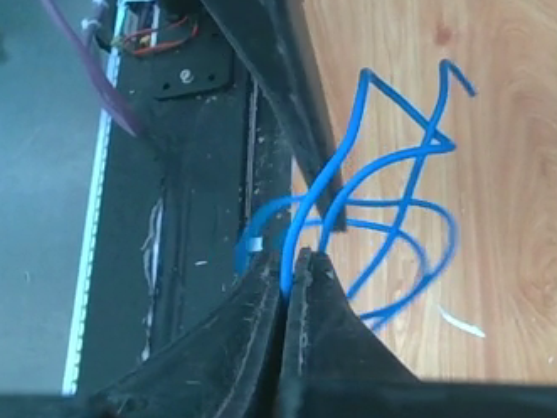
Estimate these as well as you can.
[request] For this image, determine the depth of pixel (280, 295). Answer in centimeters. Digits only.
[reply] 11.8
[request] For my depth test, please say which of pixel (524, 26) and pixel (69, 211) is the farther object.
[reply] pixel (69, 211)
[request] Distance of pixel (280, 295) relative to pixel (372, 118)? Answer in centimeters. Digits only.
[reply] 40.8
[request] Relative to the camera, is pixel (9, 46) nearer than pixel (372, 118)? True or false?
[reply] False
[request] Find the depth of pixel (184, 253). Answer in centimeters. Digits only.
[reply] 52.4
[request] Depth to pixel (155, 241), please. Answer in centimeters. Digits only.
[reply] 53.5
